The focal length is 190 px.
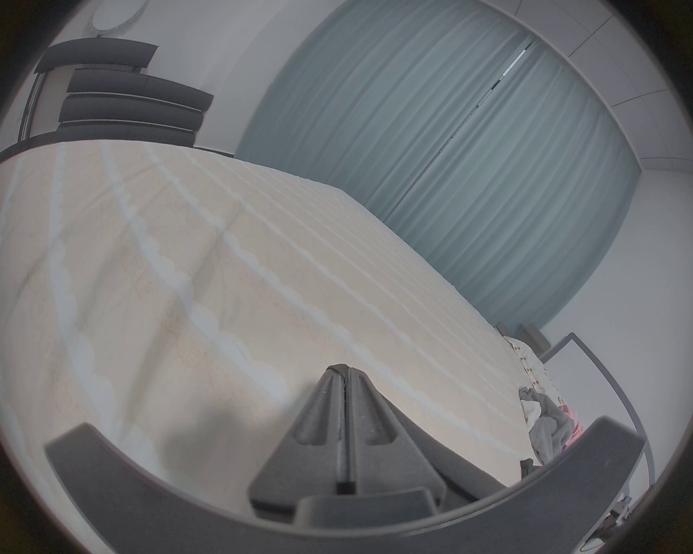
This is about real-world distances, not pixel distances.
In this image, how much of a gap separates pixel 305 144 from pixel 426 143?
955 mm

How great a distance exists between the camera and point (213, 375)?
0.084 m

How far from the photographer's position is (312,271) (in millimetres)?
224

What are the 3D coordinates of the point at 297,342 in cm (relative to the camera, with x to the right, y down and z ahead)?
(-3.6, 5.1, 13.8)

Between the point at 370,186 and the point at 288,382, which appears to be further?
the point at 370,186

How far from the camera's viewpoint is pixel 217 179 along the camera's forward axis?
0.813 ft

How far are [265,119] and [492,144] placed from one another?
1.938 meters

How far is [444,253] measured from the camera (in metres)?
1.274

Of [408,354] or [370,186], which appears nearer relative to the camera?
[408,354]

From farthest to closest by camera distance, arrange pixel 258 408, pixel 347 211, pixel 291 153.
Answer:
pixel 291 153 → pixel 347 211 → pixel 258 408

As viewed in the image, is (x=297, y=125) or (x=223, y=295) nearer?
(x=223, y=295)

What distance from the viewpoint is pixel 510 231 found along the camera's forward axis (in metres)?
1.071

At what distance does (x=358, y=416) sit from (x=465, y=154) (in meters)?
1.551

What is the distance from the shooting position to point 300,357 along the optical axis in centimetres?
12.9

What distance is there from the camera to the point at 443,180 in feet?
3.692

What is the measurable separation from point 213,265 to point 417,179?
54.72 inches

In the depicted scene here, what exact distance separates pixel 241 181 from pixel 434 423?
1.491 ft

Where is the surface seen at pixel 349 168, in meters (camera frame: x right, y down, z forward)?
(0.041, -0.815, 1.302)

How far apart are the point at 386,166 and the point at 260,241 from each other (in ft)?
4.347

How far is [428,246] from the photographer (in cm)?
129.4

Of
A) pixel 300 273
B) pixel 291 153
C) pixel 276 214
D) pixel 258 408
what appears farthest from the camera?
pixel 291 153

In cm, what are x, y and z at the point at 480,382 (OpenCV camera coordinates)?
(26.7, 20.6, 28.7)

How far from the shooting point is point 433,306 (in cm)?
43.9
